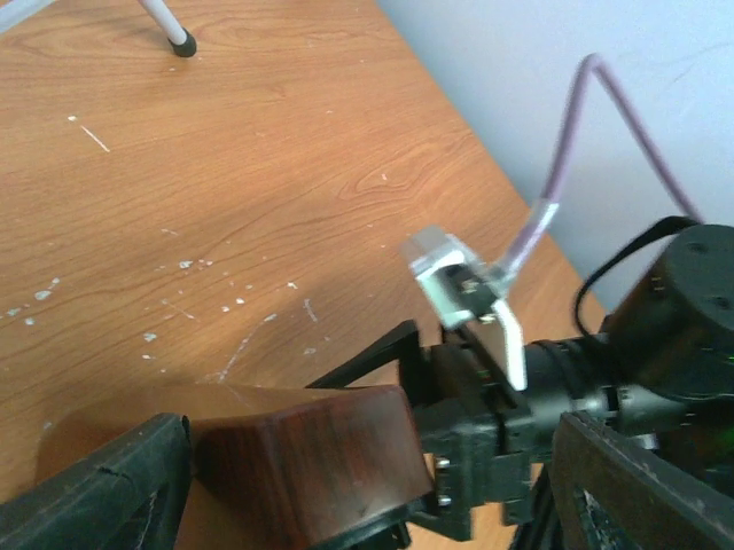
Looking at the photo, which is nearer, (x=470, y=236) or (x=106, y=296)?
(x=106, y=296)

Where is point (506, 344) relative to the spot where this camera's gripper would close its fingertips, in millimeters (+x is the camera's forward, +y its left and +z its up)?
(109, -64, 4)

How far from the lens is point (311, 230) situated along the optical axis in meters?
0.38

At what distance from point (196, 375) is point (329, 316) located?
0.369 feet

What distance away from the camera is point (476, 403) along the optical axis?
0.19 m

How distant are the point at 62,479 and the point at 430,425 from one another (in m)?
0.15

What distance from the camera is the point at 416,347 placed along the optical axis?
0.852 feet

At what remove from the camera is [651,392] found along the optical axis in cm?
20.4

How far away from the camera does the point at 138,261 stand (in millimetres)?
283

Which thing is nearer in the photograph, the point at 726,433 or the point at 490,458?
the point at 490,458

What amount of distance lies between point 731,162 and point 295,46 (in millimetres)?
528

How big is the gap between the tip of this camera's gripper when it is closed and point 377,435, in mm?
2

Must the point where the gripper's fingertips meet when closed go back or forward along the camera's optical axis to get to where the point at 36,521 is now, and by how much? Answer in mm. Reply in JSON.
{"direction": "back", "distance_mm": 40}

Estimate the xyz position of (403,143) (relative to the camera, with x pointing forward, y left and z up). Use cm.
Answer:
(52.6, -4.7, 15.6)

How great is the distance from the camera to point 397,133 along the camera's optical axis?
529mm

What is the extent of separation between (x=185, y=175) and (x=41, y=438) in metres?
0.19

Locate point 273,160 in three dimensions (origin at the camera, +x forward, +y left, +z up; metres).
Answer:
(0.391, 0.078, 0.101)

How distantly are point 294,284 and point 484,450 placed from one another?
20.1cm

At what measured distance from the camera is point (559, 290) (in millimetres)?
589

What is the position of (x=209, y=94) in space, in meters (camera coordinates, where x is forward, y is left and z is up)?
(0.382, 0.132, 0.156)

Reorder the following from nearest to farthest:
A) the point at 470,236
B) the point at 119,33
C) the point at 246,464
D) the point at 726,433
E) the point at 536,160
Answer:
the point at 246,464
the point at 726,433
the point at 119,33
the point at 470,236
the point at 536,160

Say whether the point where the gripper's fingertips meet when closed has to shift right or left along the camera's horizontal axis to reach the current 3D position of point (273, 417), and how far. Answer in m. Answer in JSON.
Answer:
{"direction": "left", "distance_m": 0.019}

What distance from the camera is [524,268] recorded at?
0.56 metres

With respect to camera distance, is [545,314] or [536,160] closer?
[545,314]

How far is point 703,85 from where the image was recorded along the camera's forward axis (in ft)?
1.70

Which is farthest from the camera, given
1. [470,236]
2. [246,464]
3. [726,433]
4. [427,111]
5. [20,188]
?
[427,111]

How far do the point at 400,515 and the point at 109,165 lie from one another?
0.30 m
